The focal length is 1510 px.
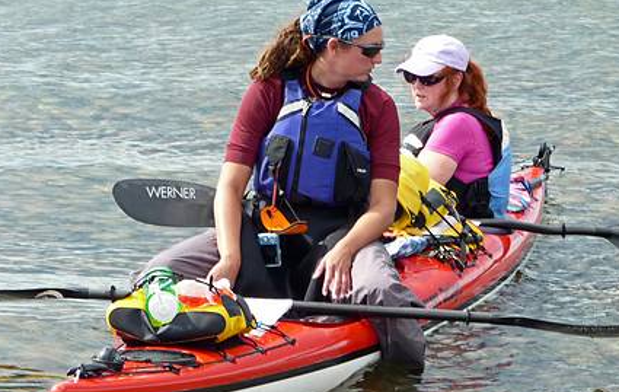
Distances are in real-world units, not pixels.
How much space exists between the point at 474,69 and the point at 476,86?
0.13m

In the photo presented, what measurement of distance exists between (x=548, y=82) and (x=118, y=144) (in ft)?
17.3

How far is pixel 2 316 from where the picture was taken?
891cm

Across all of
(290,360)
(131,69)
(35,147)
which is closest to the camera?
(290,360)

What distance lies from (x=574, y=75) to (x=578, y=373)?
9243mm

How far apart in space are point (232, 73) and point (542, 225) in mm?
7840

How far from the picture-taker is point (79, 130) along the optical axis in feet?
47.7

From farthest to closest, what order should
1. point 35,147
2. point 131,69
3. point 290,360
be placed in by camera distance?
point 131,69
point 35,147
point 290,360

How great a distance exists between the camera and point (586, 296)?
9.72 metres

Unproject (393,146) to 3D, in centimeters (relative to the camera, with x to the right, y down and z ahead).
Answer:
(43, -25, 771)

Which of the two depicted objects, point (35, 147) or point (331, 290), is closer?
point (331, 290)

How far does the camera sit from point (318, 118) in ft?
24.8

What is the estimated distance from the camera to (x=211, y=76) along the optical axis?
17.1 meters

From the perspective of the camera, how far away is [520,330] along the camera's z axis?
8899mm

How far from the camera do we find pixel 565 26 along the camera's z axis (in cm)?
1964

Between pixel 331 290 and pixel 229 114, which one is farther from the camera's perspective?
pixel 229 114

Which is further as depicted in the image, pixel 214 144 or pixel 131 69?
pixel 131 69

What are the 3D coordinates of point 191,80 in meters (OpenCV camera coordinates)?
(-1.31, -1.28, 16.79)

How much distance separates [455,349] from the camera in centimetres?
851

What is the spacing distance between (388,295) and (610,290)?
2.91 m

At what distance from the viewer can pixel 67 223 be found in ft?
37.1

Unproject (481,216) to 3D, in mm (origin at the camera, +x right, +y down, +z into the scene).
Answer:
(1095, 130, 9601)

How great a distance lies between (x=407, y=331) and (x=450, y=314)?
0.88ft
